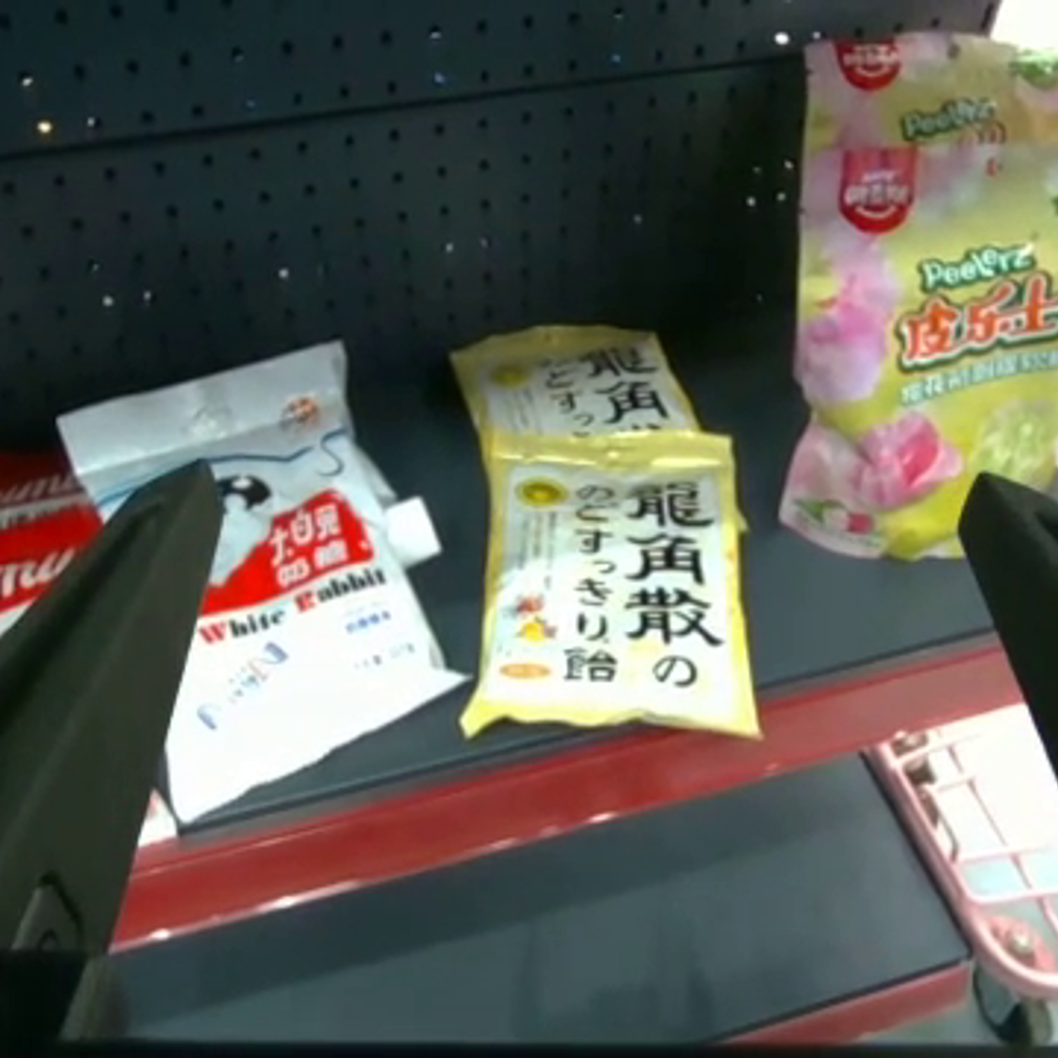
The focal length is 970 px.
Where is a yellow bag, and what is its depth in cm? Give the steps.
Location: (615, 633)
Endpoints: (490, 582), (740, 585)
Apparent span = sqrt((740 - 490)^2 + (585 - 582)^2) = 250 px
Actual span ≈ 12.2 cm
Distance from the camera = focal length * actual span / apparent span = 970 * 12.2 / 250 = 47.3 cm
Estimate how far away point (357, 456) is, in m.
0.499
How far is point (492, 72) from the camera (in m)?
0.506
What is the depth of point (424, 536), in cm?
49.3
